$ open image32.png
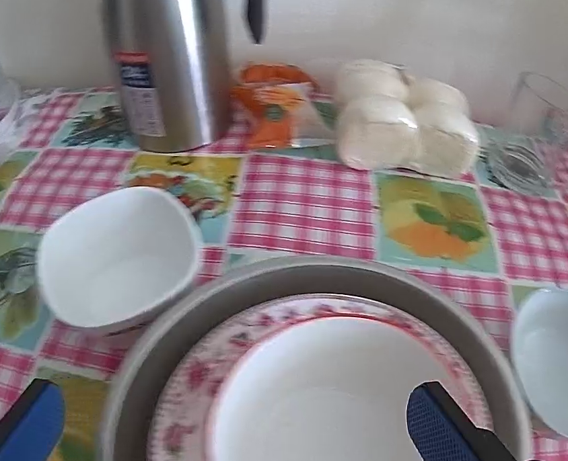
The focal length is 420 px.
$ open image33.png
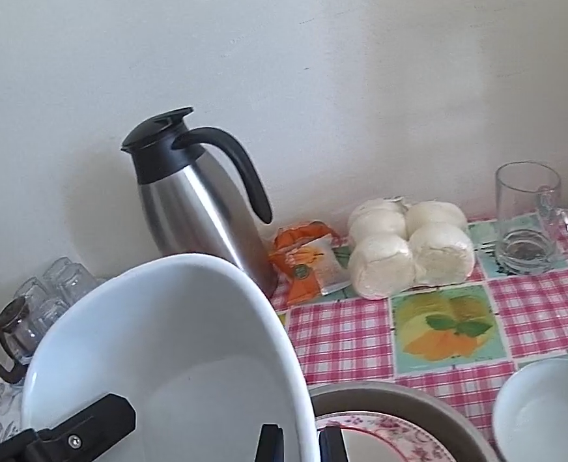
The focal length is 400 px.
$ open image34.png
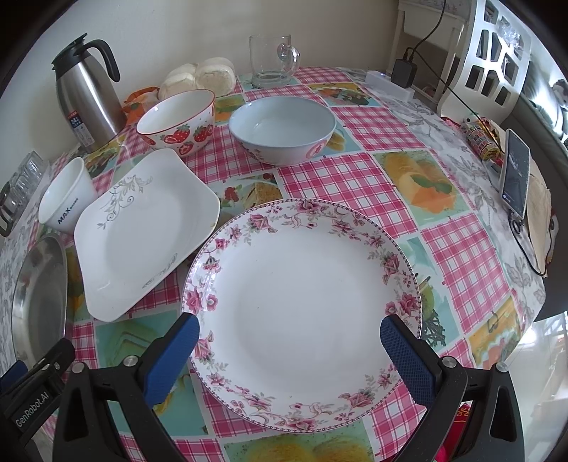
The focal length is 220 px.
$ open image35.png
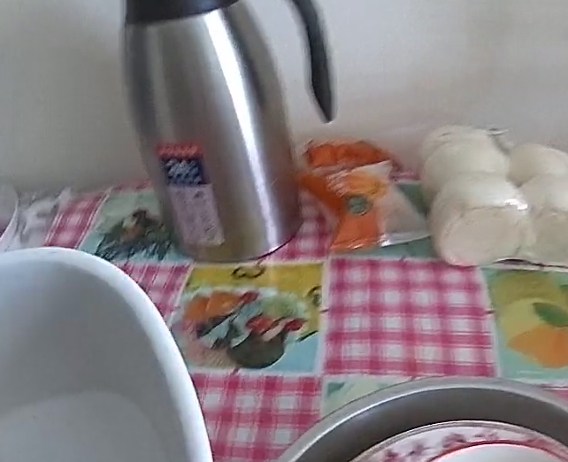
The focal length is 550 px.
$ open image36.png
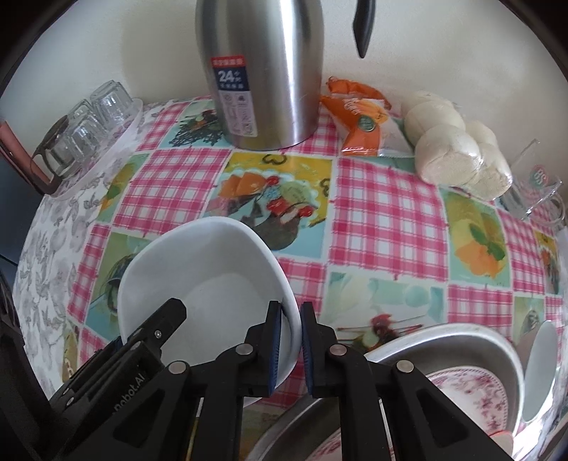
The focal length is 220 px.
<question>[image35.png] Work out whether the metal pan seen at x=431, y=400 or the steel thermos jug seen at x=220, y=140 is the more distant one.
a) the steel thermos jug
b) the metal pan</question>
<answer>a)</answer>
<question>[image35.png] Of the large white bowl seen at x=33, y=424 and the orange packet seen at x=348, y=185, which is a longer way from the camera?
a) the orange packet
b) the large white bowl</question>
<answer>a)</answer>
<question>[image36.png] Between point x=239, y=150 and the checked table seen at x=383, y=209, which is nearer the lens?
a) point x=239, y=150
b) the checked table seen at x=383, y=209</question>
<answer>b)</answer>
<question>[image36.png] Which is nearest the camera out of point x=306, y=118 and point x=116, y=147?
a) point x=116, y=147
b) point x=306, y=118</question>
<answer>b)</answer>
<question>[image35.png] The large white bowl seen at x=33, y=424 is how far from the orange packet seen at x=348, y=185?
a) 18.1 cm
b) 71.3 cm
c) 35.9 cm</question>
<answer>c)</answer>
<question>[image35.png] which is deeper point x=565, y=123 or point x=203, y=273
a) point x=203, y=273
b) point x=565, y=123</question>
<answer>b)</answer>
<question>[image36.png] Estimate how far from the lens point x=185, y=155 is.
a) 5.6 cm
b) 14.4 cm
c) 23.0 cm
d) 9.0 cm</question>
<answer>c)</answer>
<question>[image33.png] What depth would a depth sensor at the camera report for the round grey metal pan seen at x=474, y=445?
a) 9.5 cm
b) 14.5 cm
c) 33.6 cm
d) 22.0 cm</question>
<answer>d)</answer>
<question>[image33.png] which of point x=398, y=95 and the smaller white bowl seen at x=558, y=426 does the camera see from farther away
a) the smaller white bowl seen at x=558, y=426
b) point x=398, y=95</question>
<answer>b)</answer>
